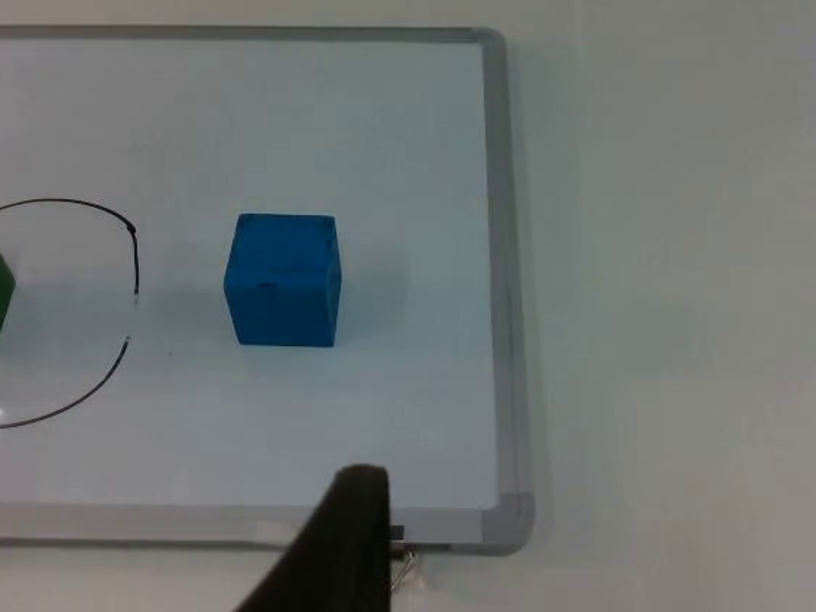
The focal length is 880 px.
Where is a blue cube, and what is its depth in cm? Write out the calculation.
Location: (282, 280)
Edge pixels: (281, 345), (284, 215)
Apparent span = sqrt((284 - 281)**2 + (345 - 215)**2) = 130 px
Real span ~ 6.7 cm
Distance = focal length * real span / apparent span = 880 * 6.7 / 130 = 45.4 cm
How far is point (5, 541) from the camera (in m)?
0.398
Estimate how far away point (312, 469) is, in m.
0.414
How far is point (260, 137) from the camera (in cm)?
56.5
